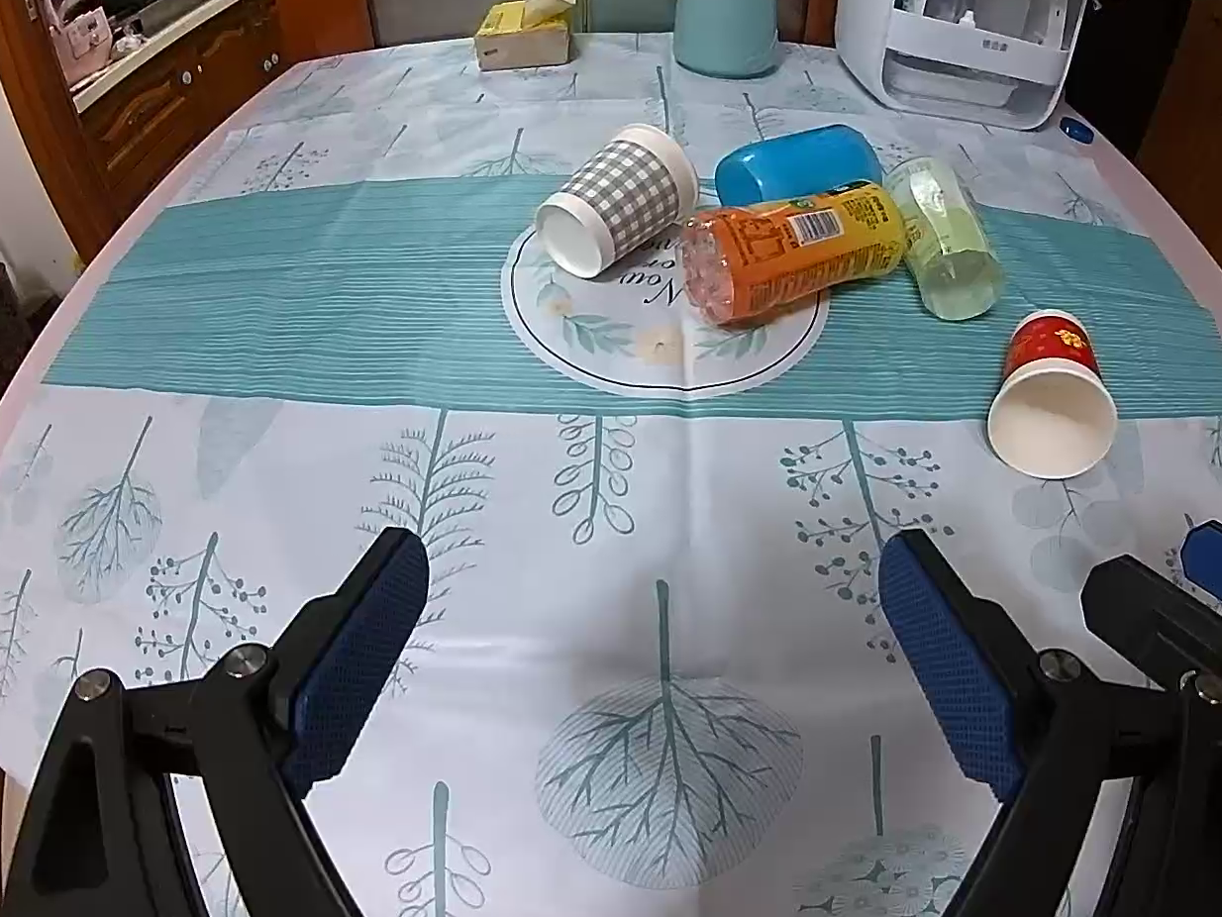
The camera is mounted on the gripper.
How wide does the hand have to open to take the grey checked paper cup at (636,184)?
6.1 centimetres
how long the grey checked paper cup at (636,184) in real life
10.4 centimetres
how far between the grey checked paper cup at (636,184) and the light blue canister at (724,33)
33.5 centimetres
